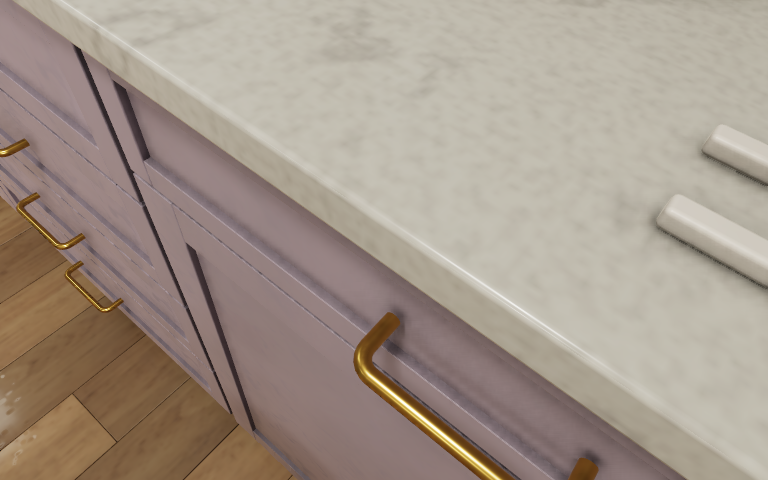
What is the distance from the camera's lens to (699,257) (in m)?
0.210

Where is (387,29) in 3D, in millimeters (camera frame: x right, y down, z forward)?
(2, -117, 291)

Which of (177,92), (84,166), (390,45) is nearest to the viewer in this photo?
(177,92)

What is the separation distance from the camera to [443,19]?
0.993 feet

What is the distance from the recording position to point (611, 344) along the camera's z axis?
0.599ft

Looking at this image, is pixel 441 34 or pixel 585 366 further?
pixel 441 34

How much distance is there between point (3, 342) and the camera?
41.43 inches

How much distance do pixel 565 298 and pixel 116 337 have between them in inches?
43.05

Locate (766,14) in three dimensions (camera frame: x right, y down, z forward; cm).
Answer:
(24.6, -14.5, 33.9)

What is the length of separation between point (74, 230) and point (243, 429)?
1.514 ft

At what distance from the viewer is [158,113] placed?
343 millimetres

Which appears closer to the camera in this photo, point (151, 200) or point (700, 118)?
point (700, 118)

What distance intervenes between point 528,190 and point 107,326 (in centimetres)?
109.4

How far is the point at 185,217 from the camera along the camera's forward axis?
0.415m

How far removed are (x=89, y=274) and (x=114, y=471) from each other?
36.4 centimetres

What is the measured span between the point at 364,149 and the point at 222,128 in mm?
71

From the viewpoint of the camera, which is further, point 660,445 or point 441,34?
point 441,34

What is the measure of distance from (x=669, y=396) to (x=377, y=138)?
15.1 centimetres

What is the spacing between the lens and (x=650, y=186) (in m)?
0.232

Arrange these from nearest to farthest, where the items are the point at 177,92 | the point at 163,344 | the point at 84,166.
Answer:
the point at 177,92, the point at 84,166, the point at 163,344

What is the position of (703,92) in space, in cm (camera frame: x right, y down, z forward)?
(17.0, -7.8, 28.0)

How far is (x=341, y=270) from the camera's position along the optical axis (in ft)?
1.015

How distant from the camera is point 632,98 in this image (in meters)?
0.271
